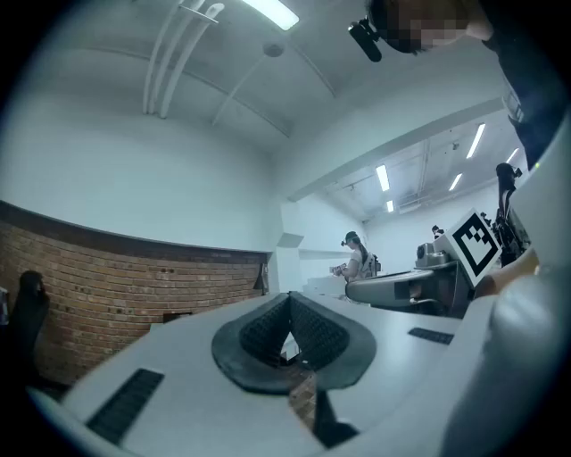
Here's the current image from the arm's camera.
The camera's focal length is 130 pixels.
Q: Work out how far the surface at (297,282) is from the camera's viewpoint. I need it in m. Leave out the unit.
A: 1.72
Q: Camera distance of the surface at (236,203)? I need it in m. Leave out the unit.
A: 1.49
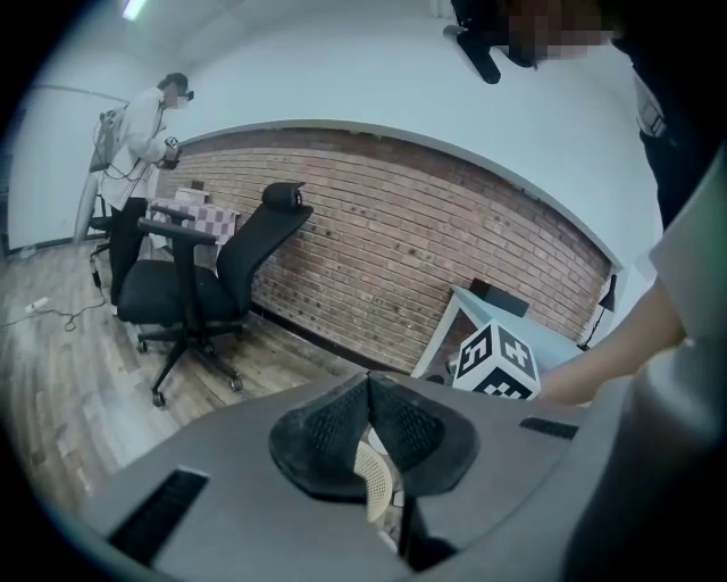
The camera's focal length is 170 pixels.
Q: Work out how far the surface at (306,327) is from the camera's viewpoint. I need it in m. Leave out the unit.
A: 1.21
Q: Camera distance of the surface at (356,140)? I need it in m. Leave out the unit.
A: 0.85
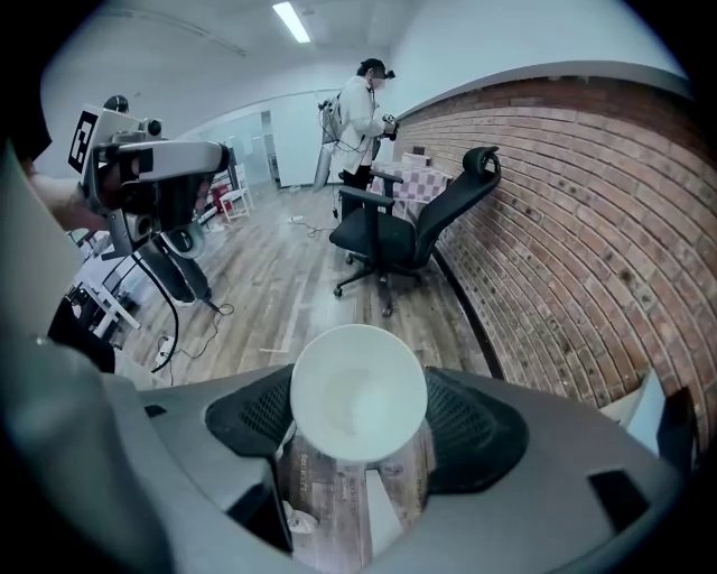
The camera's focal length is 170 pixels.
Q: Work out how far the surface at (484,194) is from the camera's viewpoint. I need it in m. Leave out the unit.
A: 0.54
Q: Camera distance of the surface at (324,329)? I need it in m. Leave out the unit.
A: 1.04
